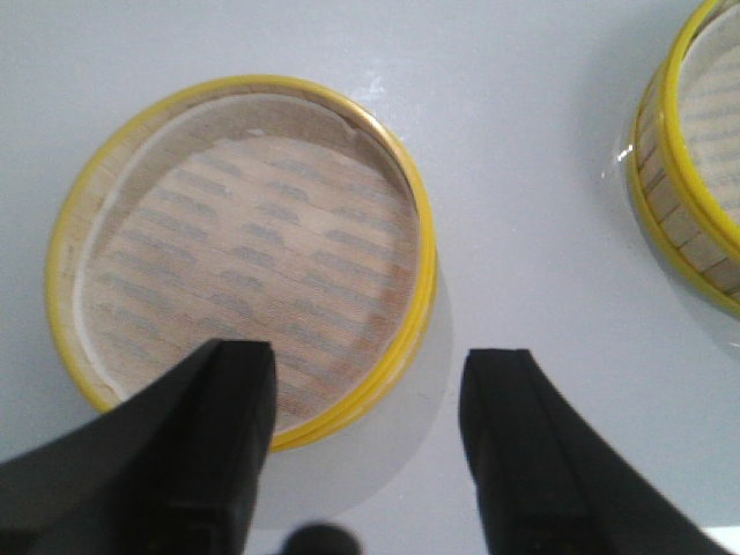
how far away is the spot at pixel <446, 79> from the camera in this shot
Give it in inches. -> 15.6
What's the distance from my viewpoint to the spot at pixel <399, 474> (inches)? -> 12.9
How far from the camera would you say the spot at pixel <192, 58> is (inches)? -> 17.0
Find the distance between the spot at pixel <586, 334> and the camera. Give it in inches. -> 13.2
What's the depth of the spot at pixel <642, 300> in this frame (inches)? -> 13.3
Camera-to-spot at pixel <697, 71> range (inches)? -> 13.2
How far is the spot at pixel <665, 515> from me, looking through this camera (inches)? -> 2.8
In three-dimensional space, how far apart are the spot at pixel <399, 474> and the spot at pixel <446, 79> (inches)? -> 10.3
